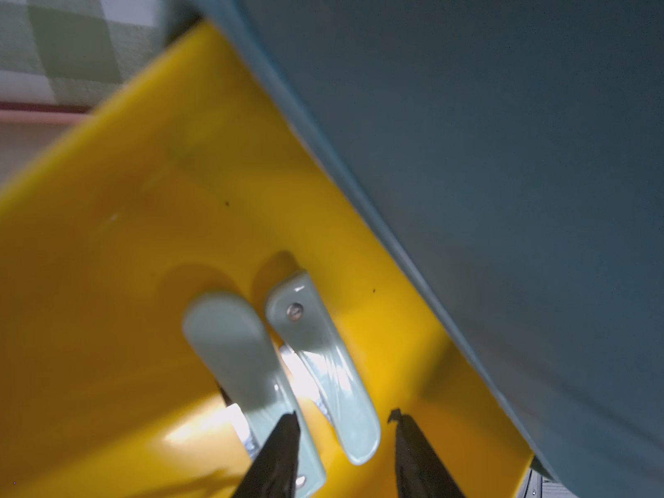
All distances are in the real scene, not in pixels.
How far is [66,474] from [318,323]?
9.2 cm

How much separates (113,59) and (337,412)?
0.175 metres

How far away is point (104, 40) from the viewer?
0.411 feet

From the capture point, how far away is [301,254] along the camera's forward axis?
12.0 centimetres

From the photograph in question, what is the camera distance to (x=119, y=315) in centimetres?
9.1

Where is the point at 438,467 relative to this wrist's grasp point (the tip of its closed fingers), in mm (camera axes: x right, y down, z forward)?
(24, -4, -27)

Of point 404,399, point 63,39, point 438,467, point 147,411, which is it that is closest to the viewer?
point 438,467

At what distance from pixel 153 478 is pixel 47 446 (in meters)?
0.034

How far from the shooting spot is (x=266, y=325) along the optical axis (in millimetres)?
113

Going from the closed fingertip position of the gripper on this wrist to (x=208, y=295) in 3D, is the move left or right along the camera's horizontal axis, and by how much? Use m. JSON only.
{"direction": "left", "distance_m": 0.046}

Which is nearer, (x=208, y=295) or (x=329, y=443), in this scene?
(x=208, y=295)

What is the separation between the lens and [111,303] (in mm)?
89

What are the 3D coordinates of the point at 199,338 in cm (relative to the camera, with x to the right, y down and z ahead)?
(-4.6, 3.0, 9.7)

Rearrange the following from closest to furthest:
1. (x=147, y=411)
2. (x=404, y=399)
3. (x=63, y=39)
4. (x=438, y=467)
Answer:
(x=438, y=467)
(x=147, y=411)
(x=63, y=39)
(x=404, y=399)

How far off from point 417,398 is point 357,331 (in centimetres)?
6.8

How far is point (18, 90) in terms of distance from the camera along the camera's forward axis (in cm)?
11.2

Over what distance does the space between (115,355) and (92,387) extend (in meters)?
0.011

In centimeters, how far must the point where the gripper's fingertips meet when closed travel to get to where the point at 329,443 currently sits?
5.5

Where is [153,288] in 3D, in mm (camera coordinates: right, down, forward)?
(-60, 13, 95)

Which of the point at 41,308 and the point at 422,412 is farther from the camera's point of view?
the point at 422,412

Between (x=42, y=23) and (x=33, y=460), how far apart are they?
0.147 m

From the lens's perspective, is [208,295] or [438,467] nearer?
[438,467]

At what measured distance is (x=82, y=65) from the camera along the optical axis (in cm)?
12.1

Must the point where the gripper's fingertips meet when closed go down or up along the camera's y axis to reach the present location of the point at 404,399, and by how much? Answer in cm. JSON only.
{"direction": "down", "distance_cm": 3.0}

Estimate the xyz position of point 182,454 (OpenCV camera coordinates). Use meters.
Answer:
(-0.057, 0.073, 0.103)

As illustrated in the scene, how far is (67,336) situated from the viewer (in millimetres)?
85

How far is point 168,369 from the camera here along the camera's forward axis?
0.099 metres
